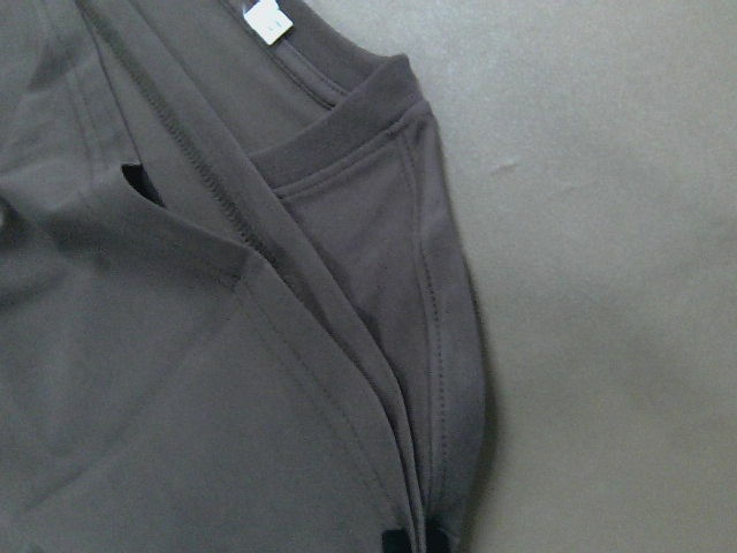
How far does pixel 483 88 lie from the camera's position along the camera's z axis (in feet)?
0.570

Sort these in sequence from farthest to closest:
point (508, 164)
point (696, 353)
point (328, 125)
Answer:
point (328, 125), point (508, 164), point (696, 353)

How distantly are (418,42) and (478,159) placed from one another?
1.88 inches

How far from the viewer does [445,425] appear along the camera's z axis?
0.166 meters

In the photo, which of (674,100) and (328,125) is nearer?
(674,100)

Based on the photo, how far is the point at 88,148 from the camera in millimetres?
231

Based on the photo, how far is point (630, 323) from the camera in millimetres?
153

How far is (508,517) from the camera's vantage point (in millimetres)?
159

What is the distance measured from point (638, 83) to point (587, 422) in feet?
0.331

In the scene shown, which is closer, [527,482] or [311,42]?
[527,482]

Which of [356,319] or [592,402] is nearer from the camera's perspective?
[592,402]

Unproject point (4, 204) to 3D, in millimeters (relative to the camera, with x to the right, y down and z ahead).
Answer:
(-167, -32, 242)

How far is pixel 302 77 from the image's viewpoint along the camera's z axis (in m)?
0.197

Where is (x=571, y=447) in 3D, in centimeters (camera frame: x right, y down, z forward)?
(5.9, 5.0, 15.5)

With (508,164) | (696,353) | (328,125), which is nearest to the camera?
(696,353)

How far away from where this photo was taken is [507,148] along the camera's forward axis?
0.169m

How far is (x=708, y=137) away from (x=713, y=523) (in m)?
0.106

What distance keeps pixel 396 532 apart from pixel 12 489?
0.174m

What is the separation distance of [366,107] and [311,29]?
0.131 ft

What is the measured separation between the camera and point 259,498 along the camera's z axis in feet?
0.622

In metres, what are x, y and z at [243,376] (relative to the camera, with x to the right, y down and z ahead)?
(-0.046, 0.037, 0.195)

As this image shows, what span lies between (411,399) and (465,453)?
24mm

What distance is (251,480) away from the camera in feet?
0.627
